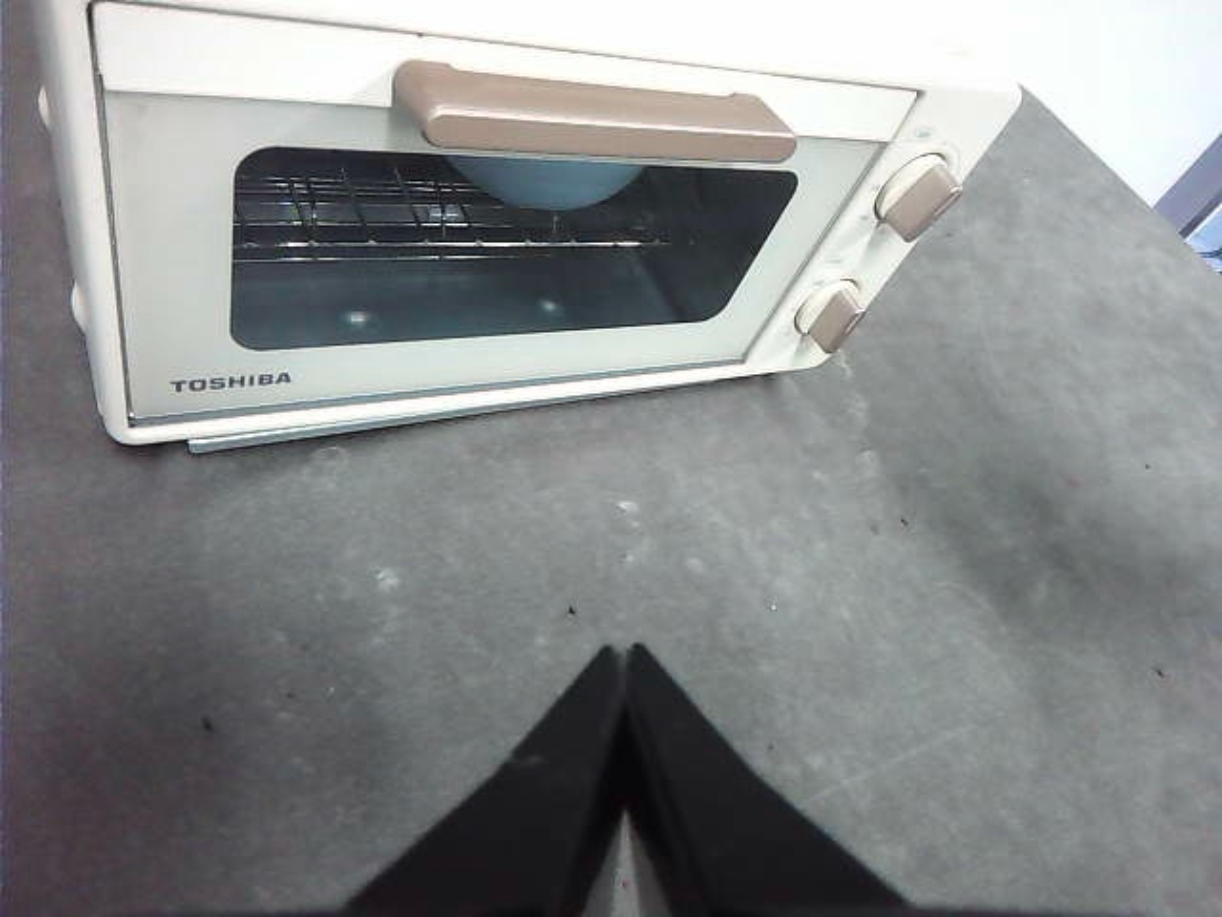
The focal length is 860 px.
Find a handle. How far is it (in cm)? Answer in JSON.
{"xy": [464, 109], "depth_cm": 24.0}
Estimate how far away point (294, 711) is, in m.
0.316
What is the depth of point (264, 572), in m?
0.344
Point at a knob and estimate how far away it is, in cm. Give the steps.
Position in the image: (923, 190)
Opposite edges: (895, 173), (939, 216)
Apparent size = sqrt((939 - 895)^2 + (216 - 173)^2) = 62 px
Actual size: about 2.8 cm
Distance from the camera = focal length * actual size / apparent size = 860 * 2.8 / 62 = 38.8 cm
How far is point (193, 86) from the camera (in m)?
0.229
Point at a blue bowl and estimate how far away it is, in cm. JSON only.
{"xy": [524, 182], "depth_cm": 31.2}
